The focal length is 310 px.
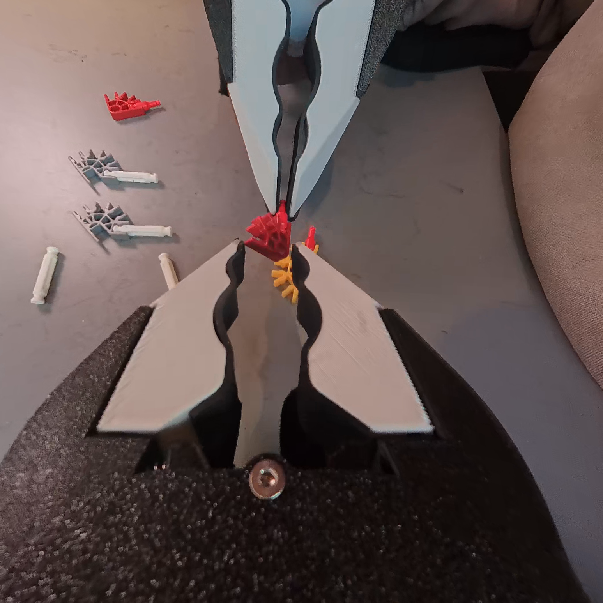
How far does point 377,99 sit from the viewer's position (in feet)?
0.820

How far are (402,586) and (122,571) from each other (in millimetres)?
37

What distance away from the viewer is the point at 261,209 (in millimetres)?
197

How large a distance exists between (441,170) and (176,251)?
0.629ft

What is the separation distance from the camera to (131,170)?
19.5 centimetres

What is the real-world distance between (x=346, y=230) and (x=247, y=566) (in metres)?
0.178

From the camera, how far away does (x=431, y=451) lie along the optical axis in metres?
0.065

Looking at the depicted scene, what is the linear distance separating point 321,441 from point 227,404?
25 millimetres

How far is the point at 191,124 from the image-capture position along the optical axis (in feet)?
0.710

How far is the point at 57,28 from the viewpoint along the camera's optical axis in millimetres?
238

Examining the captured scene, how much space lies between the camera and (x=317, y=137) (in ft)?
0.487

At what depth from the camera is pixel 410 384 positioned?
0.077 metres

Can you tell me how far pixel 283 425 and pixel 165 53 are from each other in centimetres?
30.4

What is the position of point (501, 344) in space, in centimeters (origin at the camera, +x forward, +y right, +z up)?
(18.4, 10.7, -2.2)

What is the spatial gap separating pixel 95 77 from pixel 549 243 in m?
0.340

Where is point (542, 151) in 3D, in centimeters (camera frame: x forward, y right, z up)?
(21.0, 15.2, 9.8)

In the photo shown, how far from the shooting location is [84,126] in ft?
0.667

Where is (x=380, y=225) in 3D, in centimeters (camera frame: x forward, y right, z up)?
(20.4, 4.9, 5.0)
